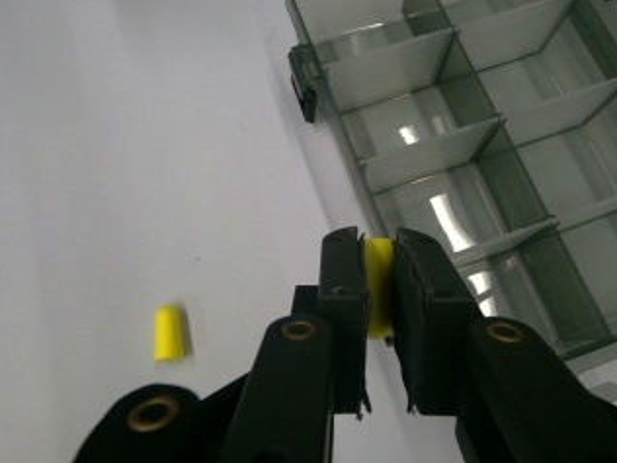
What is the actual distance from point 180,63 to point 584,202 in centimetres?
22.7

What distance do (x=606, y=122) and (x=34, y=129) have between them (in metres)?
0.305

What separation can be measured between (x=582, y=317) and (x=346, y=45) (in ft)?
0.590

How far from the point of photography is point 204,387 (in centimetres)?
19.4

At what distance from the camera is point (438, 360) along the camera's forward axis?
0.224ft

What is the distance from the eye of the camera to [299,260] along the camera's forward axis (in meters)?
0.206

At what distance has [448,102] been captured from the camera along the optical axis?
218 mm

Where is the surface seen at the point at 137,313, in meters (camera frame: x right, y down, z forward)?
(-0.081, 0.039, 0.206)

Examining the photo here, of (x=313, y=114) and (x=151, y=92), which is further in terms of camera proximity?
(x=151, y=92)

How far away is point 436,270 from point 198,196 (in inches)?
6.60

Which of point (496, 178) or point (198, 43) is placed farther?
point (198, 43)

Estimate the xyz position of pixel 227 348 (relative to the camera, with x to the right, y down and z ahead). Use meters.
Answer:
(-0.037, 0.054, 0.198)

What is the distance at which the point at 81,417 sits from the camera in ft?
0.642

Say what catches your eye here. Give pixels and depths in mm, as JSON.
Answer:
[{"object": "yellow earplug", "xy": [379, 282], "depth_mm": 89}, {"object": "box", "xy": [524, 172], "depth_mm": 169}]

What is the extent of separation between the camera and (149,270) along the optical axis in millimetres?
211

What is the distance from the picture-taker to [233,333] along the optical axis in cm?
20.0

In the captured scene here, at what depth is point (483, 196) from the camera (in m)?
0.205

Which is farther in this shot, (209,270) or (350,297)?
(209,270)
